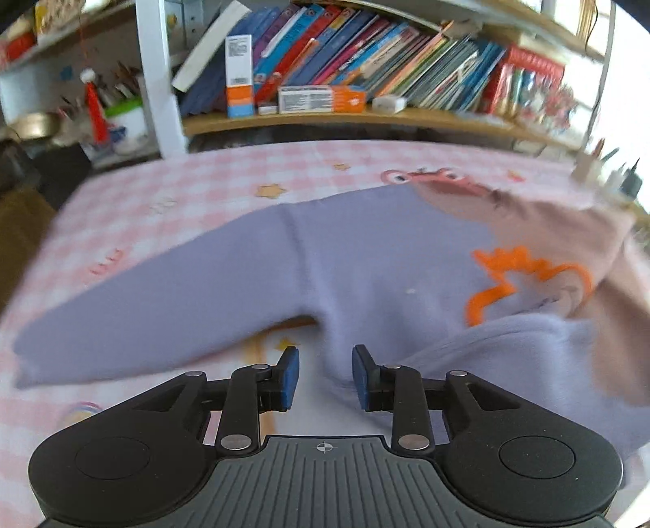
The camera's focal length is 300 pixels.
What distance separates the point at (429, 279) from the camera in centimetres?
=> 24.5 cm
What's the depth of the point at (291, 154) in this frame in centimetres?
=> 41.7 cm
Is distance camera to the point at (375, 307) smaller than 10 cm?
=> no
